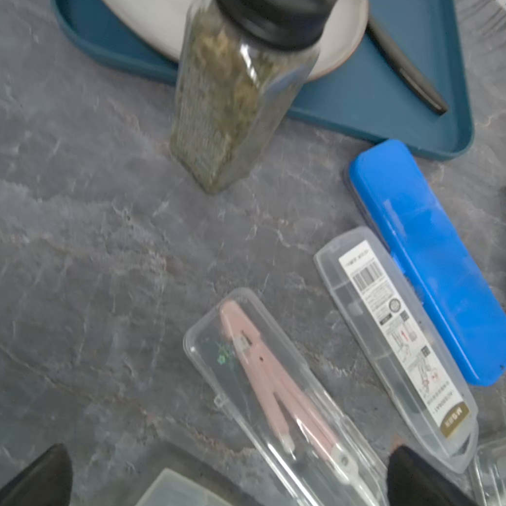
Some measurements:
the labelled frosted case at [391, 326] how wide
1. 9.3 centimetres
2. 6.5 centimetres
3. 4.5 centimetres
3
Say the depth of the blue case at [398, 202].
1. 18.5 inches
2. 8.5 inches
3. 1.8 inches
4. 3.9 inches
2
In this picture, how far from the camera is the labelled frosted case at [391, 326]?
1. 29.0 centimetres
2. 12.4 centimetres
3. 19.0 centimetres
3
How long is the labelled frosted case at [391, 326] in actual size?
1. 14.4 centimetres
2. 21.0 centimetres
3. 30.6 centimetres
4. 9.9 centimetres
1
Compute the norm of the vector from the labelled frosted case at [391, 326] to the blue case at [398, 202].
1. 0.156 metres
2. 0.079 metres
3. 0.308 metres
2
